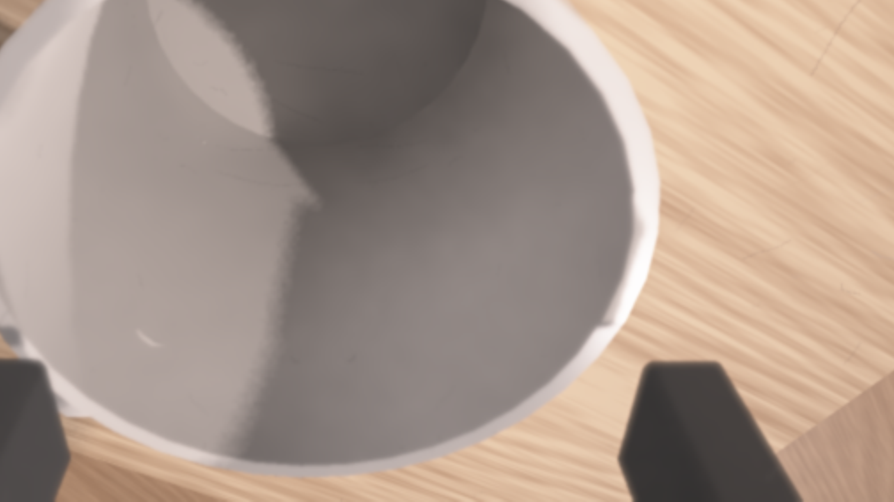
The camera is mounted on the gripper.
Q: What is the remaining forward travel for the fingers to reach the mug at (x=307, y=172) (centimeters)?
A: ~10.0 centimeters
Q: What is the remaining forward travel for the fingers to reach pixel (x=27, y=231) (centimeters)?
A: ~2.2 centimeters
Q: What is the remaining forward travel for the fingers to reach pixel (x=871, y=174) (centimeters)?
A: ~12.3 centimeters
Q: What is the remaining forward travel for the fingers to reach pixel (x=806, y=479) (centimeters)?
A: ~13.3 centimeters
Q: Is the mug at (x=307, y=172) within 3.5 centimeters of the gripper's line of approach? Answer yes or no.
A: Yes
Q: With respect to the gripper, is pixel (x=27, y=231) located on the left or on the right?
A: Left
